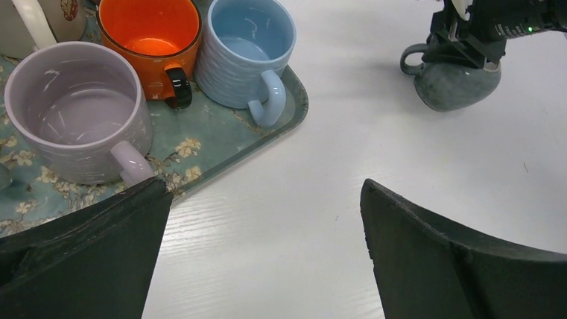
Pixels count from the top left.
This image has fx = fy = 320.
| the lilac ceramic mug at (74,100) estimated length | 5 in |
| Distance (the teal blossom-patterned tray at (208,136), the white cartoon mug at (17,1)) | 8 in |
